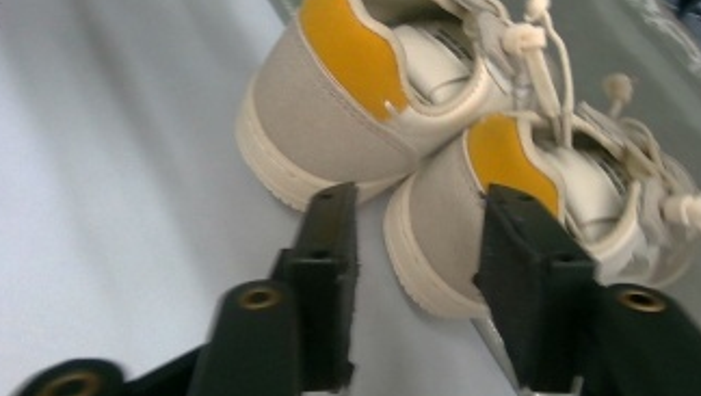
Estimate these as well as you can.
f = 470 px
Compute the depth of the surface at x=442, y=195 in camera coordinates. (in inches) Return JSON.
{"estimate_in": 5.7}
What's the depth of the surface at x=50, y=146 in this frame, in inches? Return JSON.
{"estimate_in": 6.9}
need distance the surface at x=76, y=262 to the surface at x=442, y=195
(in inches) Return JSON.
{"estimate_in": 4.8}
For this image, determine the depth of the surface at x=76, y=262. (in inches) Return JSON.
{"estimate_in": 6.3}
